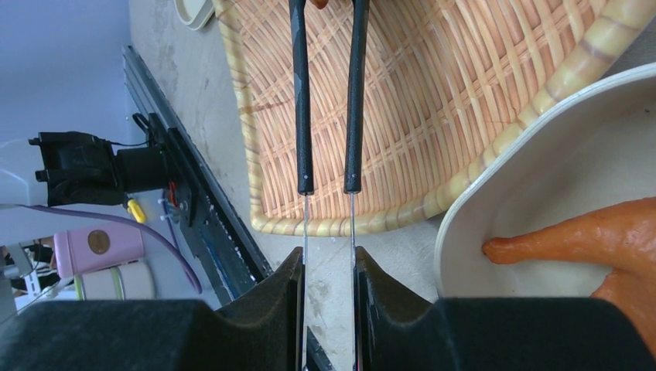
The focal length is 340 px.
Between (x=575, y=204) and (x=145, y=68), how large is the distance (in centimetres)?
64.2

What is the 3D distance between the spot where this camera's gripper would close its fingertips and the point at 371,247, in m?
0.06

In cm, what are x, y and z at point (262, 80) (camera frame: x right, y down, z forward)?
(-4.4, -6.7, 20.5)

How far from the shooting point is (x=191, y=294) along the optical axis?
53.8 cm

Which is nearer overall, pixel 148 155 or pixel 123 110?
pixel 148 155

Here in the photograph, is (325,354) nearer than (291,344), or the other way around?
(291,344)

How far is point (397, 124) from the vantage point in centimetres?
15.3

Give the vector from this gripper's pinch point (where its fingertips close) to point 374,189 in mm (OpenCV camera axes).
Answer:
(21, -26, 16)

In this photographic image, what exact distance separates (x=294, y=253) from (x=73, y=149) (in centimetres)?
42.0

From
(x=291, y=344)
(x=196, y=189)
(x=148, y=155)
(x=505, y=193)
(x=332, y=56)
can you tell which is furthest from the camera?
(x=148, y=155)

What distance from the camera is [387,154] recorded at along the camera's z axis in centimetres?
15.8

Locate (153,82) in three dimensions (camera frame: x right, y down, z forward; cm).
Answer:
(-29.7, -17.7, 54.7)

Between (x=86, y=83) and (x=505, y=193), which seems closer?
(x=505, y=193)

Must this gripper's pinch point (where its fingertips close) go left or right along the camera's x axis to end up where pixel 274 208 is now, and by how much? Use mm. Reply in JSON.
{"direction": "left", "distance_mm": 33}

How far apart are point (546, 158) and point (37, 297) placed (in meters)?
1.34

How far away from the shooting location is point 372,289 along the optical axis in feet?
0.27

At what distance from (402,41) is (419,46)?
0.42 inches

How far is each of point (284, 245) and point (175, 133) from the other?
28.3cm

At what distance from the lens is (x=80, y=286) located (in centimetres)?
67.7

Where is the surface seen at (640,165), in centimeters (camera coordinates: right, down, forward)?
(8.9, -0.7, 9.7)

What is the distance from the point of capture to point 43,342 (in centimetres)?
3.1

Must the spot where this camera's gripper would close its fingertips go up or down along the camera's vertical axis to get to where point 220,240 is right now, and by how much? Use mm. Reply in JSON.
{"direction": "down", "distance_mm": 34}

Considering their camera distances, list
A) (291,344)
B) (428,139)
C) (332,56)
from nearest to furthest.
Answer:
(291,344) < (428,139) < (332,56)

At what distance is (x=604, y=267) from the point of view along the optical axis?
10.7 cm

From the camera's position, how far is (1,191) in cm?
35.7

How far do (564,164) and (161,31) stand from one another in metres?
0.49

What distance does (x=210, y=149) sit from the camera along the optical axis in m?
0.38
